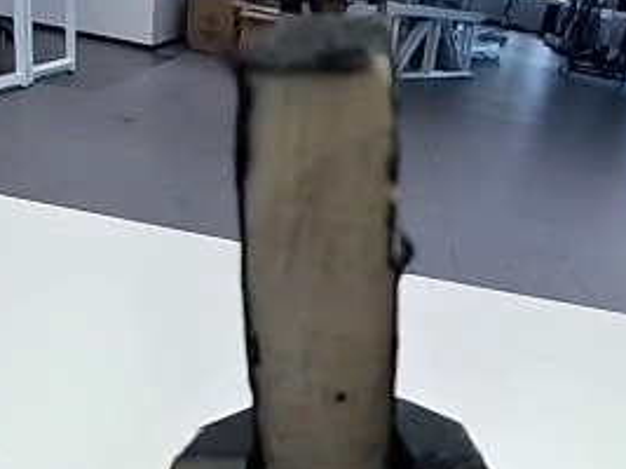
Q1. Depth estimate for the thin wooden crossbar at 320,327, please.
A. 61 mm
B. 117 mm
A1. A

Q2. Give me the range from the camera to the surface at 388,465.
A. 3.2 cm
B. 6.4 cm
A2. B

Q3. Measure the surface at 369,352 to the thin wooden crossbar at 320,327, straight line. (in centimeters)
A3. 0.5 cm

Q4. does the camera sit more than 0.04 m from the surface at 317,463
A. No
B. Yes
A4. B

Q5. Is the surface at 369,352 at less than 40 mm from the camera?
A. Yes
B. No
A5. B

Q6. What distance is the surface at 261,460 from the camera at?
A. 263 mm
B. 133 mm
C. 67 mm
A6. C

